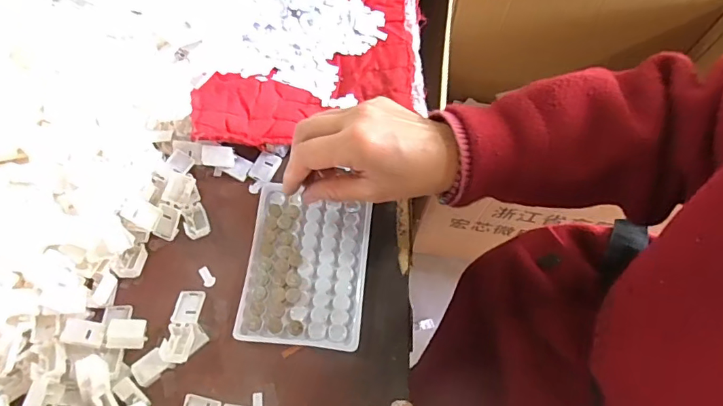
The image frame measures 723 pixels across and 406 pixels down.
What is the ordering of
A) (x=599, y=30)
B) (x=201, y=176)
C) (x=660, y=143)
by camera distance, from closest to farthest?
(x=660, y=143)
(x=201, y=176)
(x=599, y=30)

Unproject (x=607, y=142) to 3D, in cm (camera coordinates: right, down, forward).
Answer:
(16.8, -4.2, 32.6)

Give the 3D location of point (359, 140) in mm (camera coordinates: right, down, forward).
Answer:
(-2, -41, 311)

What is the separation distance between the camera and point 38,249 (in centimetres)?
34.6

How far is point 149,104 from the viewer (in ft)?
1.308

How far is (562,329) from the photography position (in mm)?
412

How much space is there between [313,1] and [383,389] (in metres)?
0.366

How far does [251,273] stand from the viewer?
38.1 centimetres

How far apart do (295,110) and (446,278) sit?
0.795 m

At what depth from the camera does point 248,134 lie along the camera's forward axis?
15.84 inches

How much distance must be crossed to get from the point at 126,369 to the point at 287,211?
0.549 feet

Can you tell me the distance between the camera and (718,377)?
0.224 metres

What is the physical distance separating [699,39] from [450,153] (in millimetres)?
807

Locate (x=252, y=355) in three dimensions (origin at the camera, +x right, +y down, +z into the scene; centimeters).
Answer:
(-8.2, 11.4, 35.7)

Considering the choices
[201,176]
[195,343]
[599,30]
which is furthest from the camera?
[599,30]

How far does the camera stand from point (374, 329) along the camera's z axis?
0.363 m

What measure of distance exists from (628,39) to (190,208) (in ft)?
2.890

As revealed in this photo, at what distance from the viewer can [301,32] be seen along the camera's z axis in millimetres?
465

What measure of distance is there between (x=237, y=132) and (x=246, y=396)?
208mm

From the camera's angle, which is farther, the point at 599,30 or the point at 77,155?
the point at 599,30

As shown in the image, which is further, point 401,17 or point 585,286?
point 401,17

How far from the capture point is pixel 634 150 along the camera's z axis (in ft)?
1.069

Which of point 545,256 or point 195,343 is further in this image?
point 545,256
